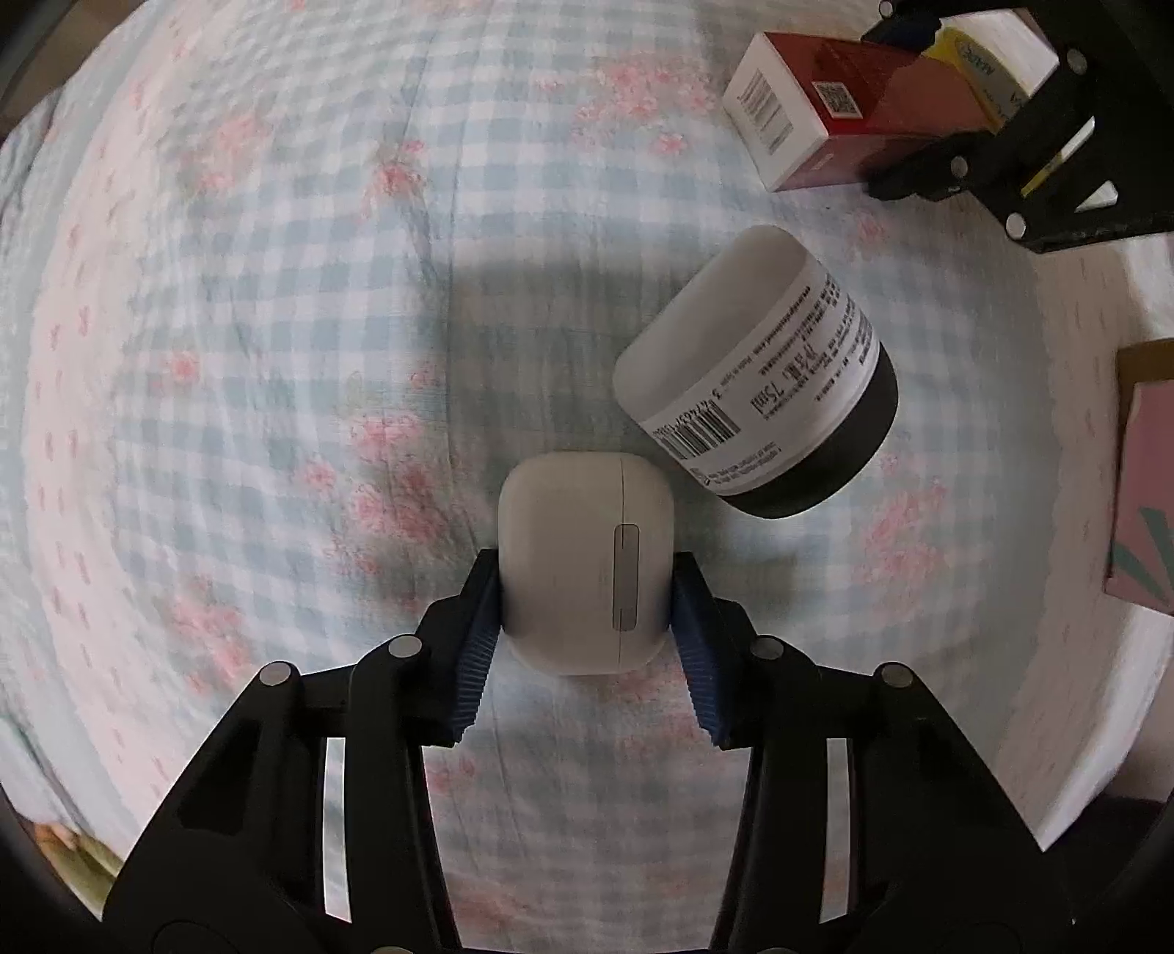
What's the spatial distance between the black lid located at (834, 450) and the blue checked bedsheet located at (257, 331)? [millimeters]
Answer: Roughly 181mm in a straight line.
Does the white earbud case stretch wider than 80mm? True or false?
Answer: False.
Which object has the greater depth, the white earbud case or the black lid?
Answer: It would be the white earbud case.
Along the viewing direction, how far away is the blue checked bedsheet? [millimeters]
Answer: 125mm or so.
